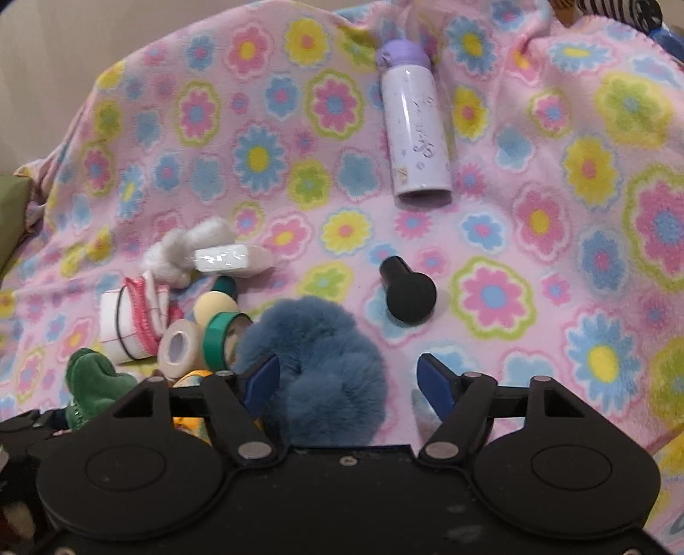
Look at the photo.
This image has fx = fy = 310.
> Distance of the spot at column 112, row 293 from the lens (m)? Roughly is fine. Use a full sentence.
Seen from the camera, the spot at column 112, row 293 lies at a depth of 0.25 m.
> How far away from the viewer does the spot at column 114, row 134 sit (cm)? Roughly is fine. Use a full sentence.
The spot at column 114, row 134 sits 31 cm from the camera.
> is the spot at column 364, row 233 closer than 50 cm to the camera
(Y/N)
Y
